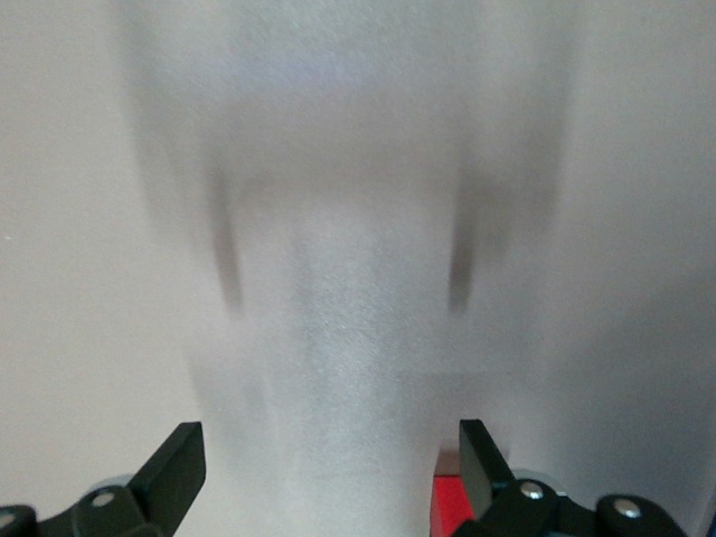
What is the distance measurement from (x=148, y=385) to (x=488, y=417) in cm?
16.3

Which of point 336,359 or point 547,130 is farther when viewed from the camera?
point 336,359

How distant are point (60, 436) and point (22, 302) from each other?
7.5 cm

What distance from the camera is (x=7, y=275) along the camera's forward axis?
18.0 cm

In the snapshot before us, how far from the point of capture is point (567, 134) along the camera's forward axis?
157mm

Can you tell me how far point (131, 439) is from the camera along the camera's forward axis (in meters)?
0.215

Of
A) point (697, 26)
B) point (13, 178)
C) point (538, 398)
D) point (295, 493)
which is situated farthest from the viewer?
point (295, 493)

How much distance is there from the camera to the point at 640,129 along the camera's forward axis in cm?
15.6

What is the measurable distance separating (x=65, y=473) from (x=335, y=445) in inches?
5.64

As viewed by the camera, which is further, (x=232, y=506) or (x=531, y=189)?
(x=232, y=506)

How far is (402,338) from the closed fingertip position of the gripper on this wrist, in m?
0.050

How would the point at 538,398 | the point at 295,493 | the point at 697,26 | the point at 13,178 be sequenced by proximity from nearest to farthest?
the point at 697,26
the point at 13,178
the point at 538,398
the point at 295,493

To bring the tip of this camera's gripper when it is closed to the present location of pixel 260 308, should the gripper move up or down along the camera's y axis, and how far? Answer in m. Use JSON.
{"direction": "up", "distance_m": 0.043}

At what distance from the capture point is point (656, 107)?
0.153 meters

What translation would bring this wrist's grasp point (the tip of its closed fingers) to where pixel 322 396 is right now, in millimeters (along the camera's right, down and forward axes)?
(-7, 0, 41)

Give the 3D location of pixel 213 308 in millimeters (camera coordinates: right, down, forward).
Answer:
(-63, 16, 186)

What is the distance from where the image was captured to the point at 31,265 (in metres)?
0.179

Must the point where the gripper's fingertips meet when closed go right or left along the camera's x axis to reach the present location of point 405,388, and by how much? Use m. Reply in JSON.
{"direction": "right", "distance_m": 0.032}

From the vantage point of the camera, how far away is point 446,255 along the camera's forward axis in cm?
17.6

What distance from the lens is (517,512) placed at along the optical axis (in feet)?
0.314

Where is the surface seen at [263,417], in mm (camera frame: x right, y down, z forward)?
(-47, 72, 209)

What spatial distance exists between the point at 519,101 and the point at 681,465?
0.207 m

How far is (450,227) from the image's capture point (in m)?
0.171

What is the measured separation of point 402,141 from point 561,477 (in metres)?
0.192

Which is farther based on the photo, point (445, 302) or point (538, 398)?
point (538, 398)

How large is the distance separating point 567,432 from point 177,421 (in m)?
0.192

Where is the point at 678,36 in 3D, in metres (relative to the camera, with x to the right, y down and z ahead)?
(0.107, -0.079, 0.144)
